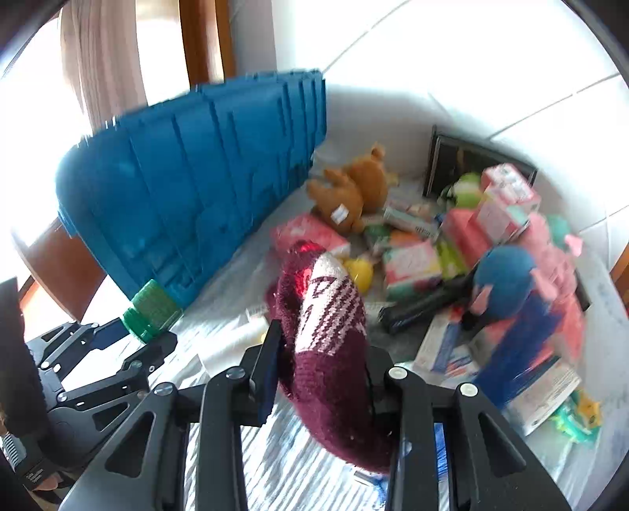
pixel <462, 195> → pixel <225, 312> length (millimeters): 487
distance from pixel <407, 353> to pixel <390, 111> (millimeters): 611
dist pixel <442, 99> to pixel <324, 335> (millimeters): 683
